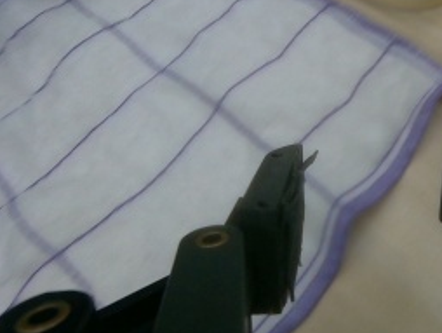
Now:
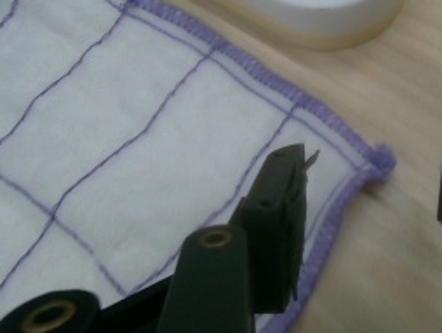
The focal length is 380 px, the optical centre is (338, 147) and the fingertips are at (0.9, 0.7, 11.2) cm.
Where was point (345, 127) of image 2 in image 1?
[429, 58]
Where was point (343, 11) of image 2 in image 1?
out of view
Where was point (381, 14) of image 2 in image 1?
out of view
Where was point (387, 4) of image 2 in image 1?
out of view
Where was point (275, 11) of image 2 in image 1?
out of view
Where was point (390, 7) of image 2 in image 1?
out of view
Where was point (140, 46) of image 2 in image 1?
[273, 1]
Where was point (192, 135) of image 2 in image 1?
[316, 59]
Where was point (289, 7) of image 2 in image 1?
out of view
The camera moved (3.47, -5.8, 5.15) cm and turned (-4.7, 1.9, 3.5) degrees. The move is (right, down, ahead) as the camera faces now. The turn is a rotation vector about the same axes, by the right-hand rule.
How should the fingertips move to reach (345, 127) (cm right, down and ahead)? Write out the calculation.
Same point in image 1: (429, 58)
Lens distortion: small
With the camera's turn undone = (429, 58) rotated by (4.7, -1.9, -3.5) degrees = (411, 20)
Disparity in y = 20 - 127 = -107 px
Pixels from centre = 20 - 147 = -127 px
Depth = (focal length * move down - pixels from centre * move ahead) / disparity = (380 * (-5.8) - (-127) * 5.15) / (-107) = (-2204 - (-654.05)) / (-107) = -1549.95 / (-107) = 14.5 cm
Right of the camera = (x - centre x) * depth / focal length = (345 - 338) * 14.5 / 380 = 0.3 cm
Down from the camera = (y - centre y) * depth / focal length = (127 - 147) * 14.5 / 380 = -0.8 cm
From the fingertips = (right, down, depth) - fingertips = (0.3, -0.8, 14.5) - (0.9, 0.7, 11.2) = (-0.6, -1.5, 3.3) cm
Would closing now pinch that exact spot? no
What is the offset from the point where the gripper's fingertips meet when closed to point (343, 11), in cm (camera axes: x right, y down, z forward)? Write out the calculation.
Same point in image 1: out of view, so can't triangulate
Estimated depth: about 13.6 cm
Right of the camera = (x - centre x) * depth / focal length = (343 - 338) * 13.6 / 380 = 0.2 cm
Down from the camera = (y - centre y) * depth / focal length = (11 - 147) * 13.6 / 380 = -4.9 cm
From the fingertips = (right, down, depth) - fingertips = (0.2, -4.9, 13.6) - (0.9, 0.7, 11.2) = (-0.7, -5.6, 2.4) cm
Would closing now pinch that exact spot? no
